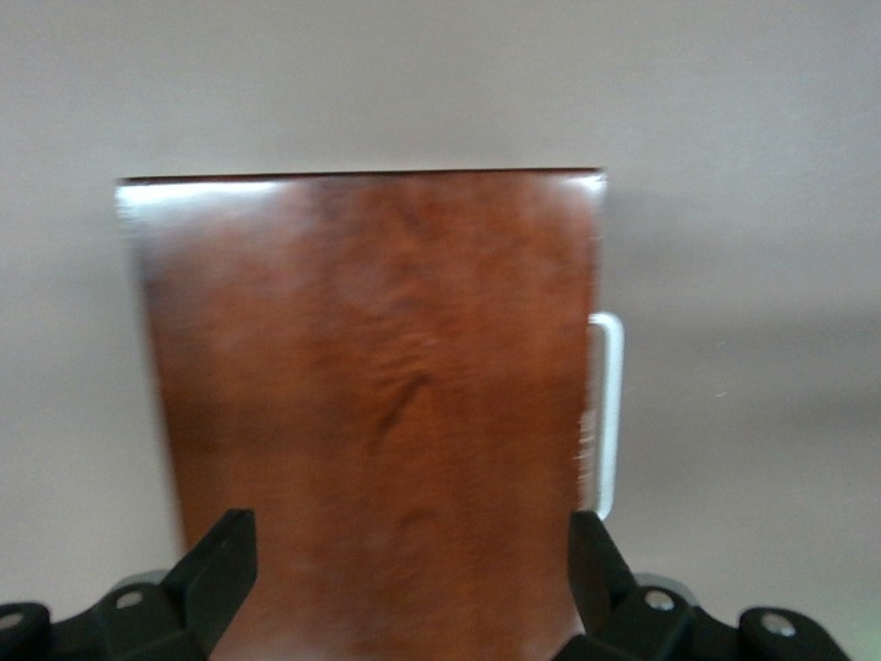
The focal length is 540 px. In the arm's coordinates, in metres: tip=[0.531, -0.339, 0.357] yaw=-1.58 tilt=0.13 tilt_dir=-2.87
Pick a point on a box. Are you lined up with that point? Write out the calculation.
Box: at (373, 398)
Spot straight below the gripper: (417, 387)
Gap right in the image ≈ -0.026 m
Gap up in the image ≈ -0.005 m
Image right, in the arm's axes = (cos(yaw), sin(yaw)) = (cos(-1.58), sin(-1.58)) = (-0.009, -1.000)
Image up, in the arm's axes = (-sin(yaw), cos(yaw)) = (1.000, -0.009)
Move = gap right * image right + gap up * image up = -0.026 * (-0.009, -1.000) + (-0.005) * (1.000, -0.009) = (-0.005, 0.026) m
New position = tip + move = (0.531, -0.339) + (-0.005, 0.026) = (0.526, -0.313) m
Distance to move = sqrt((-0.005)^2 + 0.026^2) = 0.026 m
Lined up (within 0.02 m)? 0.026 >= 0.02, so no
